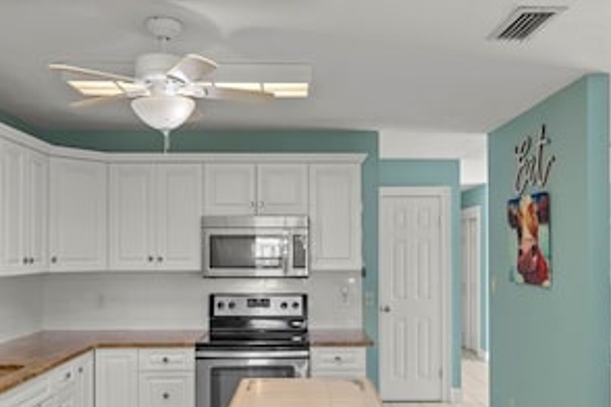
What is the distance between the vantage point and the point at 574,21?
2.82m

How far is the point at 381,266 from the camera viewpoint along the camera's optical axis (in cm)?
674

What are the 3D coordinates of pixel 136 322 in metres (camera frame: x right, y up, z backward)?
(-1.31, -0.94, -5.14)

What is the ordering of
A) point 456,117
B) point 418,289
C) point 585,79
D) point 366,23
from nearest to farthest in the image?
point 366,23 < point 585,79 < point 456,117 < point 418,289

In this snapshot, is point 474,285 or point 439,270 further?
point 474,285

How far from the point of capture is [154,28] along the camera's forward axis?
2.81 m

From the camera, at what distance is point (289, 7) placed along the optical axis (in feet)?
8.73

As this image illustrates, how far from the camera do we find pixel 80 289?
16.9 feet

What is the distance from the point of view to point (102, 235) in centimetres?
482

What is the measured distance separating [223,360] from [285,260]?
2.77ft

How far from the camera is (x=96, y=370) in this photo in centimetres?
438

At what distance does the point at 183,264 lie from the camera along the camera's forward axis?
4825mm

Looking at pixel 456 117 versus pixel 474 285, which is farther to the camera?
pixel 474 285

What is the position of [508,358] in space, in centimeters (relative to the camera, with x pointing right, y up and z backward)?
(149, -114, -480)

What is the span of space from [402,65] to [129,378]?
2682 millimetres

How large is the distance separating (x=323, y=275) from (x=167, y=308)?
1.24 meters

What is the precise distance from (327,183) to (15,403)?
2571 mm

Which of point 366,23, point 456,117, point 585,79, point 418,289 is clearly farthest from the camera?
point 418,289

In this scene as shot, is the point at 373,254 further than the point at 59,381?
Yes

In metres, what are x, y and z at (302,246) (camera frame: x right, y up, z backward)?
(-0.02, -0.31, -4.74)

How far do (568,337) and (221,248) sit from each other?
239 centimetres

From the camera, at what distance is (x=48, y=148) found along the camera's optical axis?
14.9 feet

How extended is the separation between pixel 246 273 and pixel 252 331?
0.52 meters
